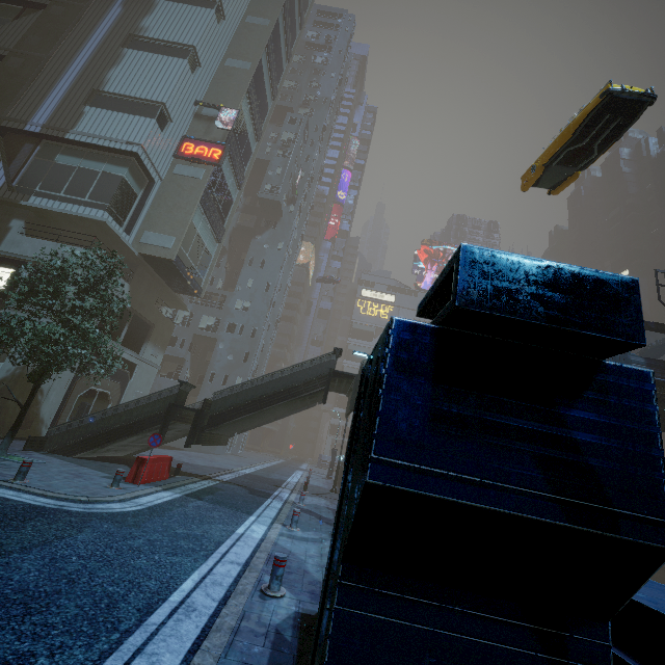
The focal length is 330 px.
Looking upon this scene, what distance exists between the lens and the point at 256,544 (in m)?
8.55

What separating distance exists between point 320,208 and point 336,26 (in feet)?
104

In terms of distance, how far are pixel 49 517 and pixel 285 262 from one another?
3723 centimetres

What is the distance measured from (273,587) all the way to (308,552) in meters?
3.15

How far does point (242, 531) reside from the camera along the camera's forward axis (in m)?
9.35

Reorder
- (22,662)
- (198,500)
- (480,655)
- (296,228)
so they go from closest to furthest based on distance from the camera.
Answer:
(480,655)
(22,662)
(198,500)
(296,228)

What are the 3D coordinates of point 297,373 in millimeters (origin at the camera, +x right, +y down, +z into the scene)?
(-1685, 1987, 16094)

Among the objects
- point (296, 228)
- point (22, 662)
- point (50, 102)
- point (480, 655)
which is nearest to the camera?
point (480, 655)

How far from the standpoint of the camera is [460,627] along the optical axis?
2.06m

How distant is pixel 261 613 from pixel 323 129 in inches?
2284

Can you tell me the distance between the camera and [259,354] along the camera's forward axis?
40.4m

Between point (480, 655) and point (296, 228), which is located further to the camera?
point (296, 228)

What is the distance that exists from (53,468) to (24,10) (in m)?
35.4

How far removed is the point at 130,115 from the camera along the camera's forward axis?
21.8 m

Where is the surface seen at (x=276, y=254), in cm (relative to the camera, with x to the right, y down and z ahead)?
(-705, -995, 4219)

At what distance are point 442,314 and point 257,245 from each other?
43.0 meters

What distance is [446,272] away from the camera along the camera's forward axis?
228 cm

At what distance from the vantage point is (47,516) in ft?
23.7

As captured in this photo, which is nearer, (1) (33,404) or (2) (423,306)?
(2) (423,306)

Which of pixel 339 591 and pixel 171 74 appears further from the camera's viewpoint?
pixel 171 74

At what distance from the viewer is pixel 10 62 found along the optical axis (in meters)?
22.9

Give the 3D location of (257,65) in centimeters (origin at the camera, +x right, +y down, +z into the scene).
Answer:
(-645, -2281, 2845)

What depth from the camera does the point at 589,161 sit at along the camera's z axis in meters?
12.2
